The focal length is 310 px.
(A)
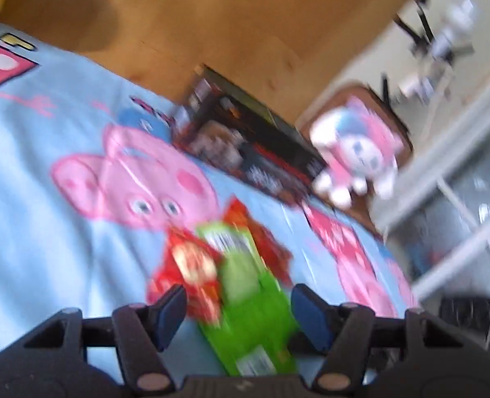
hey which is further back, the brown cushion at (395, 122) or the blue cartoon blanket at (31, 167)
brown cushion
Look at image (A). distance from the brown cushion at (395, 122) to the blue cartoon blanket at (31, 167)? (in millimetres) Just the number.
716
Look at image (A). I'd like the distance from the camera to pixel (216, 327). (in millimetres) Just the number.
165
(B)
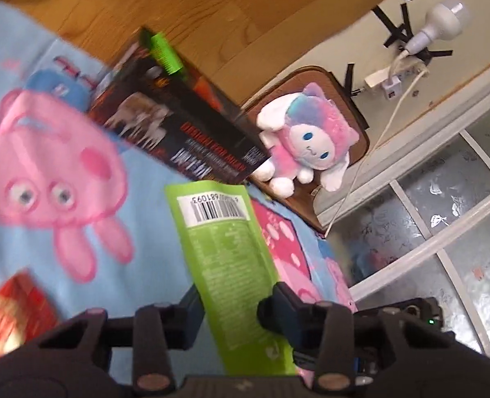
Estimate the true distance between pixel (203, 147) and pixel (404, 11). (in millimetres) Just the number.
516
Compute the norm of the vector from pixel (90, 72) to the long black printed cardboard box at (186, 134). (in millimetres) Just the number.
146
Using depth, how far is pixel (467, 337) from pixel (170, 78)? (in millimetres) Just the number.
735
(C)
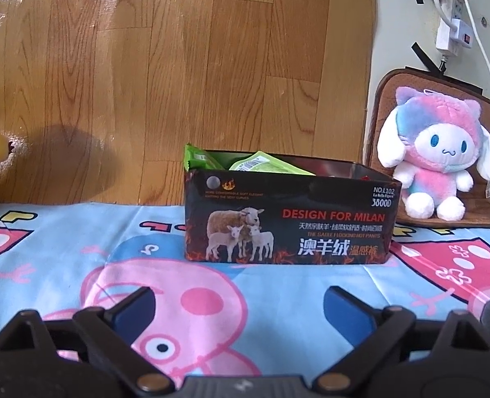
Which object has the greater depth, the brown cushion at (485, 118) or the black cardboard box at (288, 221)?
brown cushion
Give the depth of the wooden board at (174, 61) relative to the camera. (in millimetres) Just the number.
398
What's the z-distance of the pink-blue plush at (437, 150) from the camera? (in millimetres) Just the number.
364
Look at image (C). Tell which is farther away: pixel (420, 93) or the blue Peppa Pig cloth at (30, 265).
pixel (420, 93)
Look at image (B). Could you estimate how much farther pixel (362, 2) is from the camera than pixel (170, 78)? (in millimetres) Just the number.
187
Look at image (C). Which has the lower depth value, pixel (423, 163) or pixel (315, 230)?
pixel (315, 230)
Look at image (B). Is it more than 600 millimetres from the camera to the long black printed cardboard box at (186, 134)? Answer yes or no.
no
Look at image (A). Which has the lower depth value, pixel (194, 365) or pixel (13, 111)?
pixel (194, 365)
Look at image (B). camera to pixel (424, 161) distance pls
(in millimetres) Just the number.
743
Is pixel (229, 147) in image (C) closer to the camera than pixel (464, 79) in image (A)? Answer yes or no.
yes
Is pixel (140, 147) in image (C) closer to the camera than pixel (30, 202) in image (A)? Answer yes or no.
no
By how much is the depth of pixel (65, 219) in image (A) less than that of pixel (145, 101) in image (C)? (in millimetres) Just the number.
257
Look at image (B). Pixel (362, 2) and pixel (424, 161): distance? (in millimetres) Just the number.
490
